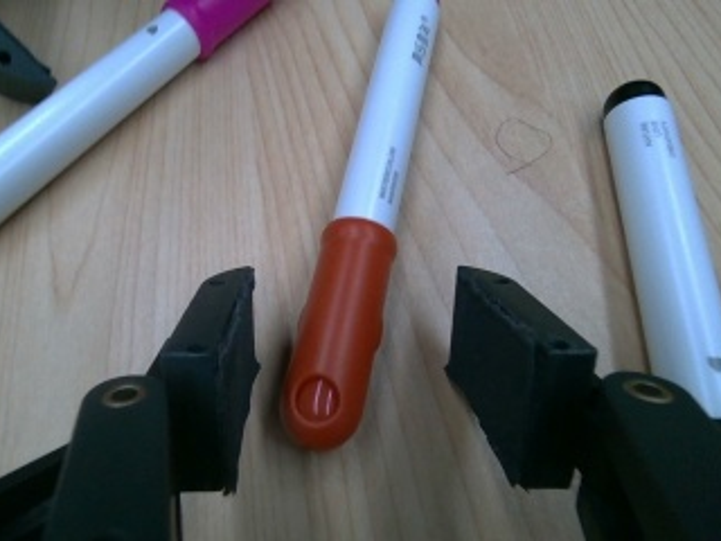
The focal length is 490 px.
Question: Give me a length estimate for the orange cap.
A) 3.0cm
B) 4.8cm
Answer: B)

Question: More than 3cm wide: is that true of the orange cap?
A) No
B) Yes
Answer: A)

